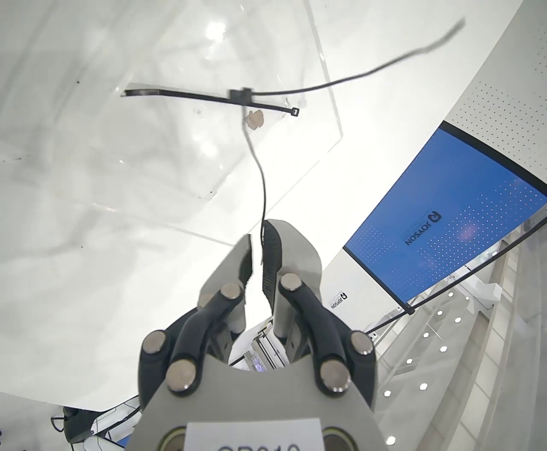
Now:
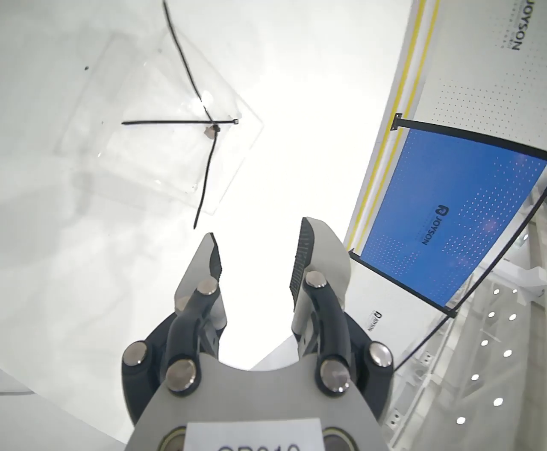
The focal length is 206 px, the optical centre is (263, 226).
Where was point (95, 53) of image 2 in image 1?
out of view
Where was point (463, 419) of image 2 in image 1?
[389, 393]
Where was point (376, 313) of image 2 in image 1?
[342, 294]
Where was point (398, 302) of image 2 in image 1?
[365, 287]
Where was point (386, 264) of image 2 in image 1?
[364, 252]
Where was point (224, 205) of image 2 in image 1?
[243, 211]
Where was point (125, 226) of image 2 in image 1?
[108, 236]
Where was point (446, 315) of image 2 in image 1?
[404, 310]
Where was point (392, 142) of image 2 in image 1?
hidden
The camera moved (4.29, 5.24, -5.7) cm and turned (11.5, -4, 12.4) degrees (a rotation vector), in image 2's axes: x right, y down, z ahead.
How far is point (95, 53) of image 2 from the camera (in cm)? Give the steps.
In image 1: out of view, so can't triangulate
Estimated depth ~ 12.2 cm
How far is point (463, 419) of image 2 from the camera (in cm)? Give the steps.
In image 1: (389, 393)
Lens distortion: too large to triangulate
Estimated depth ~ 349.3 cm
